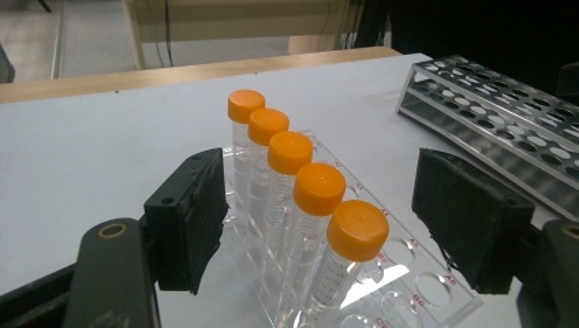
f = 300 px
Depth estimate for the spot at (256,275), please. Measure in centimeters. Around 20.8 centimeters.
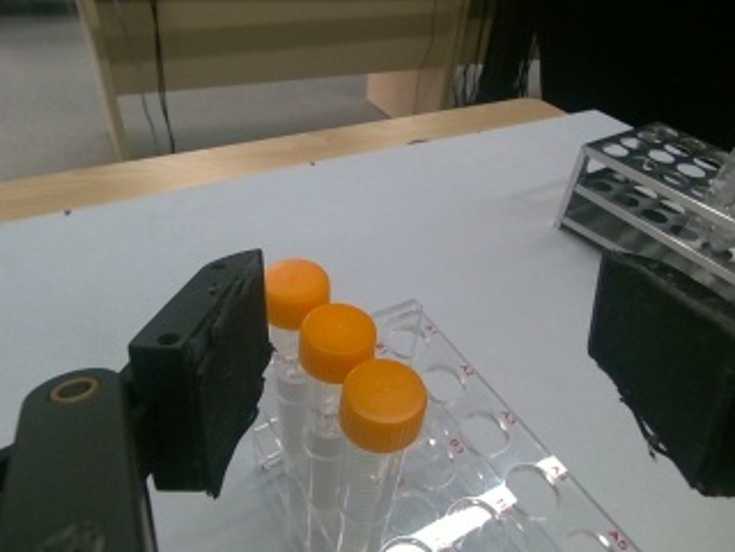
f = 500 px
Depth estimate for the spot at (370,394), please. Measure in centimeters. Around 11.8 centimeters.
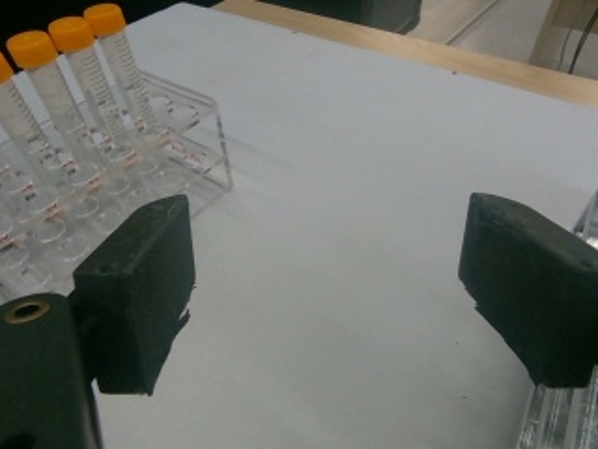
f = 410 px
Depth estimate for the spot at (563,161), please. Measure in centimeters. Around 31.2 centimeters.
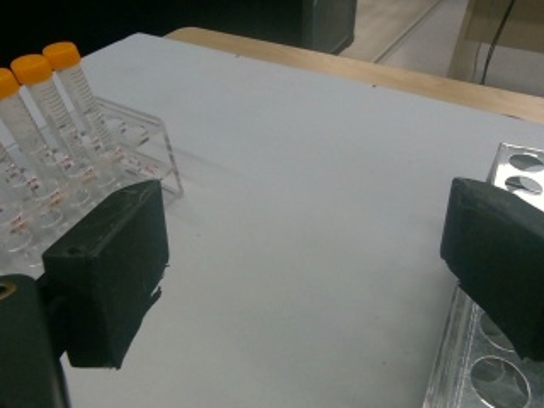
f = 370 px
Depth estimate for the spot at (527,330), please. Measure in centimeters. Around 7.2 centimeters.
